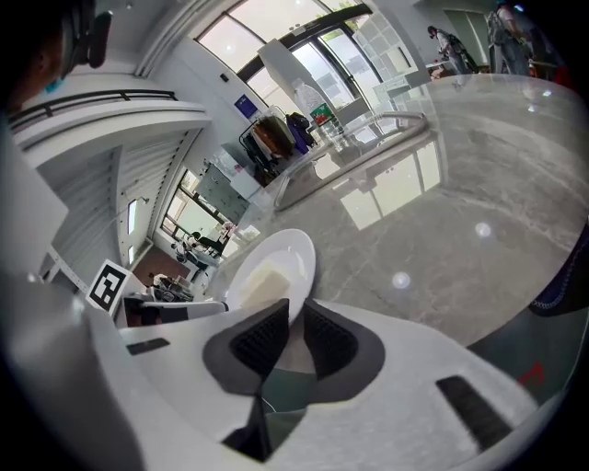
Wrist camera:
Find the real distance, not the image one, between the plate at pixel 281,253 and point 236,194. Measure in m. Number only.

3.14

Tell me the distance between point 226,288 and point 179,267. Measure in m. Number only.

6.40

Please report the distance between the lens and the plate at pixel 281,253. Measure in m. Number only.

0.17

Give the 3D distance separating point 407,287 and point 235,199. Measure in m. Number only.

3.34

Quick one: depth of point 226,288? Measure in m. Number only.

0.24

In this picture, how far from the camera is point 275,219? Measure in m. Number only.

0.29

